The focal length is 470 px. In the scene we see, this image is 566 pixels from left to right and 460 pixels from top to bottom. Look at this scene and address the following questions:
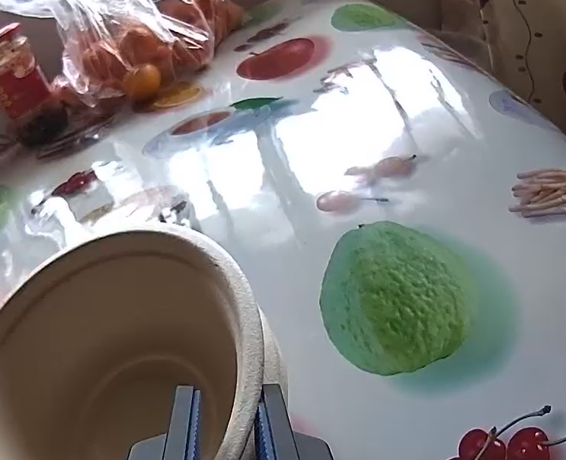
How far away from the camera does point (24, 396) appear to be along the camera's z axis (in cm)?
16.3

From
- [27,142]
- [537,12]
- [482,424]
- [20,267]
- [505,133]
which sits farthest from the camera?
[27,142]

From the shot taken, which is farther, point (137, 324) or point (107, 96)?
point (107, 96)

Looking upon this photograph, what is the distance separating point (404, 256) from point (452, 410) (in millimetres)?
85

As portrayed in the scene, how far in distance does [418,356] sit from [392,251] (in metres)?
0.063

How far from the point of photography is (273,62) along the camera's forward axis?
0.449m

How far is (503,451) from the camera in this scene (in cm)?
14.9

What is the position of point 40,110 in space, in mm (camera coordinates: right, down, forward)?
(-257, -136, 450)

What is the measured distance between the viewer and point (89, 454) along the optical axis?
16.4 centimetres

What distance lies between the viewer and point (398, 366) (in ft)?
0.620

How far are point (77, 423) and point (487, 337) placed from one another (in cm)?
17.9

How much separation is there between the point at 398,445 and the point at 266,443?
95 millimetres

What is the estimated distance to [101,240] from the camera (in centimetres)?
17.4

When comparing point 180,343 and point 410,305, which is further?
point 410,305

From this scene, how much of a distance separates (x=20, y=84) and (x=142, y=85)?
134mm

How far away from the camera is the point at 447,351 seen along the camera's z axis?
187 millimetres

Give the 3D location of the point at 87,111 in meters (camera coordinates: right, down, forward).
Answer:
(-0.216, -0.139, 0.488)

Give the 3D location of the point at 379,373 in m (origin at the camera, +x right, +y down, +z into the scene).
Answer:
(0.042, 0.059, 0.189)

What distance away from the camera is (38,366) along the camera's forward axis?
171mm

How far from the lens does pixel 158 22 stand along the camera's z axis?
0.448 meters

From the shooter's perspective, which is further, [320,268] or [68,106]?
[68,106]

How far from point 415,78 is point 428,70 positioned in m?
0.016

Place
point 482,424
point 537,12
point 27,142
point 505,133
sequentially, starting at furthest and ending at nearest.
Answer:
point 27,142 > point 537,12 > point 505,133 > point 482,424
